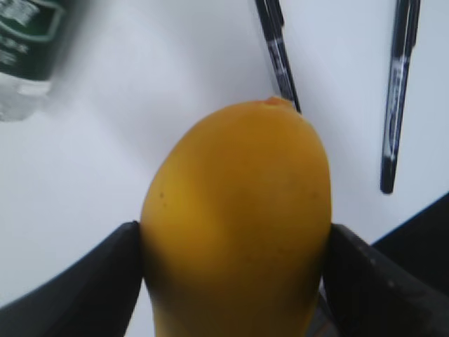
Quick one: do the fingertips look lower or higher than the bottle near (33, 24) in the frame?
lower

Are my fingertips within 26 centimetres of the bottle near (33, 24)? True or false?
true

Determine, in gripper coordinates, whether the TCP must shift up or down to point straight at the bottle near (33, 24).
up

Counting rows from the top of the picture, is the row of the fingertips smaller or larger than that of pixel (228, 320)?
smaller

